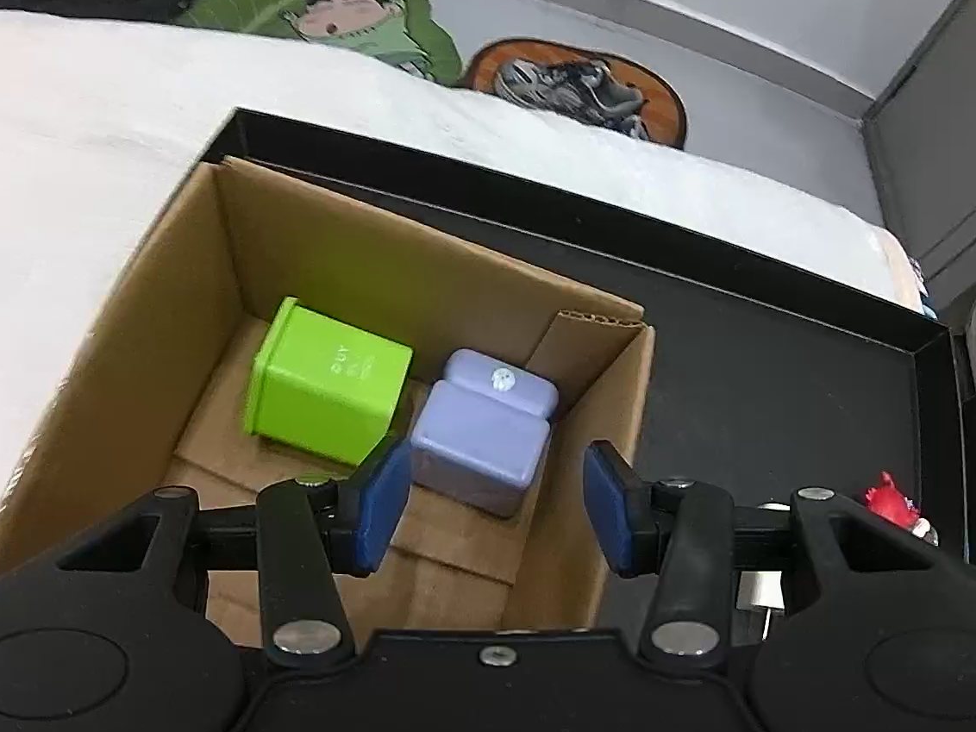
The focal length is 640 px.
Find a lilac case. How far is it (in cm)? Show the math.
Position in the image: (477, 373)
Edge pixels: (447, 361), (556, 403)
Span in pixels = √((556 - 447)² + (403 - 361)²) = 117 px
True span ≈ 4.4 cm
Depth = focal length · true span / span in pixels = 640 · 4.4 / 117 = 24.1 cm
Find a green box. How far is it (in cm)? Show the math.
Position in the image: (328, 381)
Edge pixels: (255, 358), (392, 417)
Span in pixels = √((392 - 255)² + (417 - 358)²) = 149 px
True span ≈ 5.3 cm
Depth = focal length · true span / span in pixels = 640 · 5.3 / 149 = 22.8 cm
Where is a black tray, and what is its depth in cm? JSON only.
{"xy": [788, 381], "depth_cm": 32.6}
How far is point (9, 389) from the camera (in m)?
0.234
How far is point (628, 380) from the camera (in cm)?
19.5
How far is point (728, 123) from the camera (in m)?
1.220
